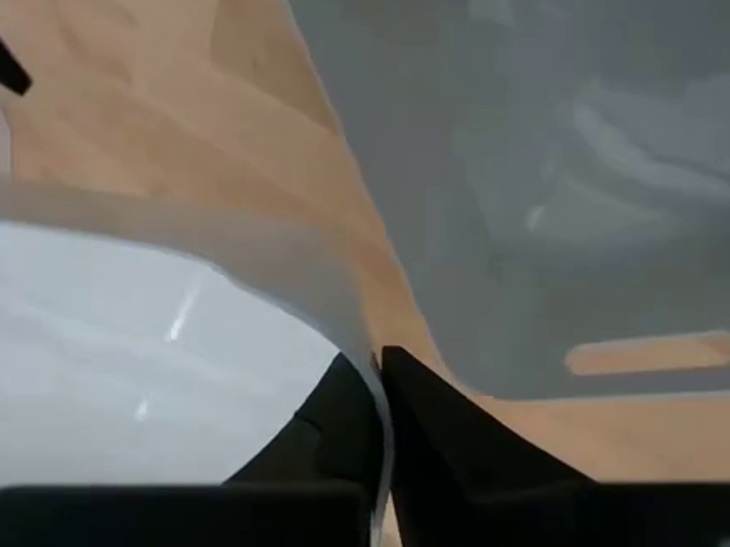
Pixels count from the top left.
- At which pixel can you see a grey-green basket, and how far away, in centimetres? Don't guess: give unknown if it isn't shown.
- 601,168, 23 centimeters
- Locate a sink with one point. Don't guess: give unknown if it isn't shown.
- unknown
